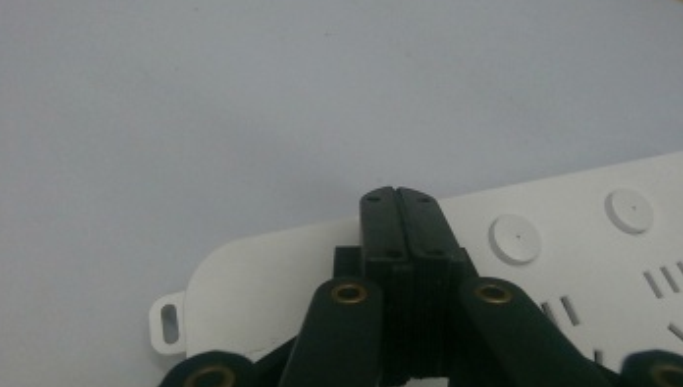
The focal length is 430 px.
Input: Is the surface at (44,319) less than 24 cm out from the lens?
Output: Yes.
